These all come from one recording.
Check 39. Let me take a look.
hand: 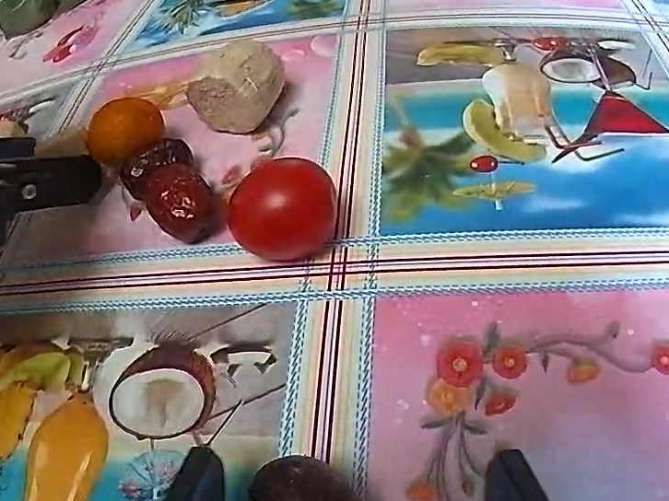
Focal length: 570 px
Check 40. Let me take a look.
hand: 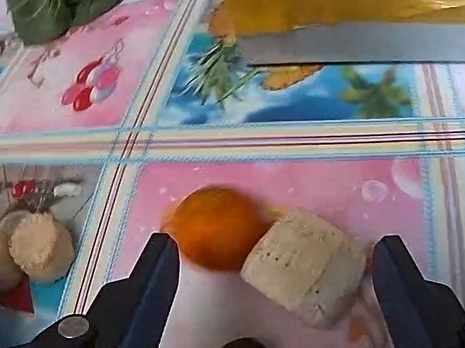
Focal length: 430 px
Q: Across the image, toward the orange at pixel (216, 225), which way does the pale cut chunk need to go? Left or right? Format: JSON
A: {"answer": "left"}
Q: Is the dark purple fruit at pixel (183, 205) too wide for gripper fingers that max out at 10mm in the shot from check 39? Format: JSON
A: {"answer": true}
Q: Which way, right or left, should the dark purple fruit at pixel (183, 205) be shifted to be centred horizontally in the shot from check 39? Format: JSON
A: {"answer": "right"}
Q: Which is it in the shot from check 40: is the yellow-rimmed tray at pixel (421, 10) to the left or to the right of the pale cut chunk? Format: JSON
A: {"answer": "right"}
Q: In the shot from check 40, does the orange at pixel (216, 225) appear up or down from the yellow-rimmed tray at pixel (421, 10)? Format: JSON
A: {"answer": "down"}
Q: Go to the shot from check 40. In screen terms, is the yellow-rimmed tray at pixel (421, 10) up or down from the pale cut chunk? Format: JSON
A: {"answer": "up"}
